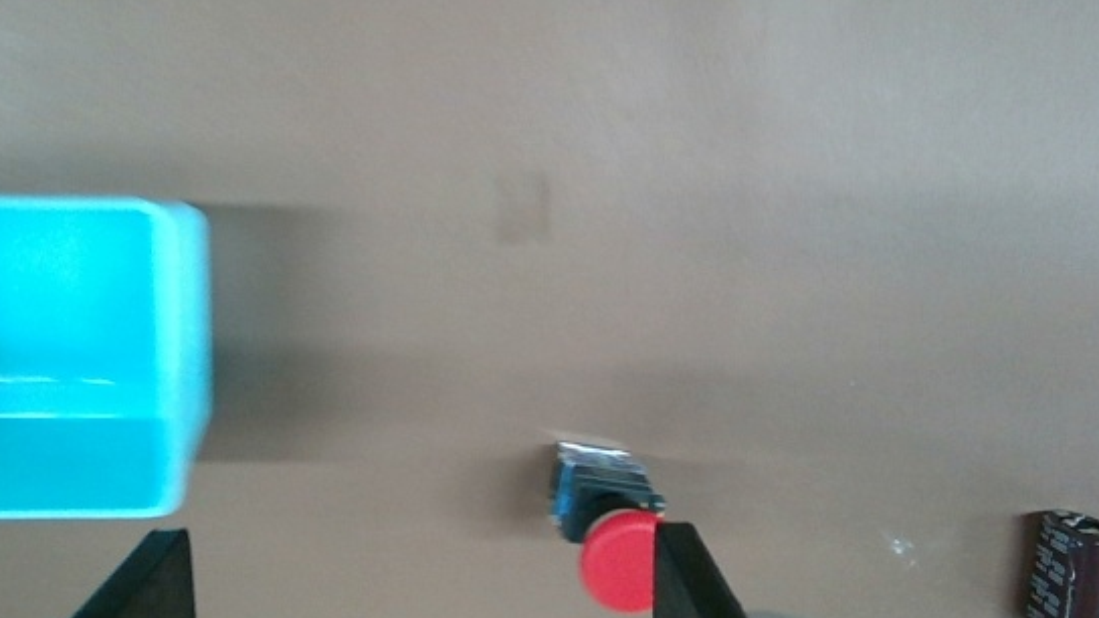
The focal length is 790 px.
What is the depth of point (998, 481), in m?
0.371
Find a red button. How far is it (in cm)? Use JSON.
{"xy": [617, 562], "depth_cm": 27.8}
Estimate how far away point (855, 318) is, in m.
0.352
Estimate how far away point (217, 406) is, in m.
0.332
